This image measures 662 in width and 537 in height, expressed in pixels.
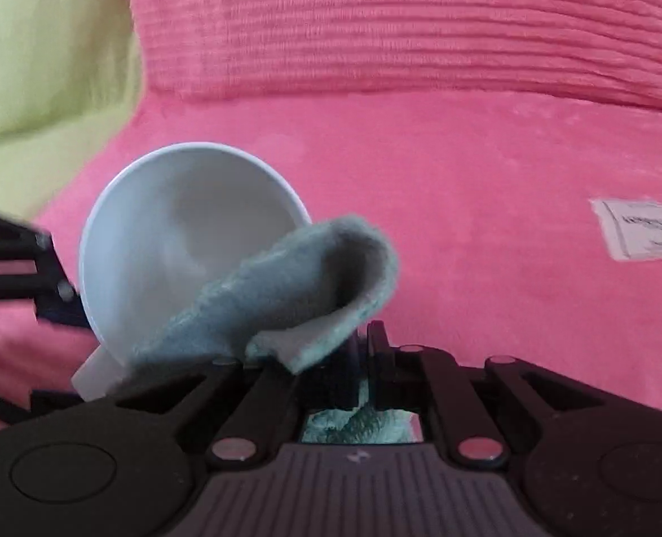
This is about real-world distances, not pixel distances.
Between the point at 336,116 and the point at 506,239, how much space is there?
26.3 cm

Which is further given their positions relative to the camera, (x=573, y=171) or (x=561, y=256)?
(x=573, y=171)

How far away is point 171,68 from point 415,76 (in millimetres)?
350

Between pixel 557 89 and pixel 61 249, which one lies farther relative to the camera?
pixel 557 89

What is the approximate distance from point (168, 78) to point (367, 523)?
2.093 ft

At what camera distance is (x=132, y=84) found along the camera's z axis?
1.996 ft

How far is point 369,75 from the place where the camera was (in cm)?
48.0

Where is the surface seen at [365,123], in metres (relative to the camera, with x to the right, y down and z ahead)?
(0.036, -0.155, 0.434)

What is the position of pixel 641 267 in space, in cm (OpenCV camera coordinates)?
(20.9, 0.4, 23.2)

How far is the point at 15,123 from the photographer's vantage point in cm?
68.5

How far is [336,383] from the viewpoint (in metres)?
0.096

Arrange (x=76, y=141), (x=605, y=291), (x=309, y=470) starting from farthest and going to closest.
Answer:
(x=76, y=141)
(x=605, y=291)
(x=309, y=470)

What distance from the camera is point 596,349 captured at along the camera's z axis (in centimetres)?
19.7

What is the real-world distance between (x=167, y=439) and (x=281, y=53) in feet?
1.702

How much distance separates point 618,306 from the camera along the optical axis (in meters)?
0.214

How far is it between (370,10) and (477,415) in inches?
19.11

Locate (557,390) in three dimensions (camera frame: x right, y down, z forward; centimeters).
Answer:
(4.3, 2.4, 7.1)

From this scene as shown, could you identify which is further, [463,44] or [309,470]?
[463,44]

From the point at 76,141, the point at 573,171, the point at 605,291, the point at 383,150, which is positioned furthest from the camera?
the point at 76,141

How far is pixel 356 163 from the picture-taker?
371 mm

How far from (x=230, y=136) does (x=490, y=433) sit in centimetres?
45.5

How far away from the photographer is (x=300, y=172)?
373 millimetres

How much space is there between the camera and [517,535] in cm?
4.1
